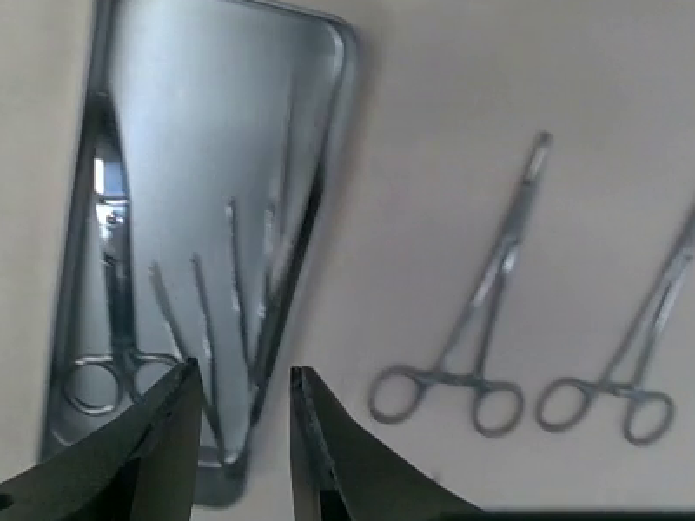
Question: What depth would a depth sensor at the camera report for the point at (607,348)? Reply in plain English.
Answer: The point at (607,348) is at a depth of 0.324 m.

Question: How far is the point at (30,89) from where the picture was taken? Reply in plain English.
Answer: The estimated depth of the point at (30,89) from the camera is 0.236 m.

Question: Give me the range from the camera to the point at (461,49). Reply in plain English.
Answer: The range from the camera to the point at (461,49) is 0.263 m.

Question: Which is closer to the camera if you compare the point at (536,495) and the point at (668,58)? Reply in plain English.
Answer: Of the point at (536,495) and the point at (668,58), the lower depth value goes to the point at (668,58).

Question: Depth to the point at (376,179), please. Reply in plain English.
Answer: Seen from the camera, the point at (376,179) lies at a depth of 0.274 m.

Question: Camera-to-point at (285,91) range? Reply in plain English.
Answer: The distance between the lens and the point at (285,91) is 0.255 m.

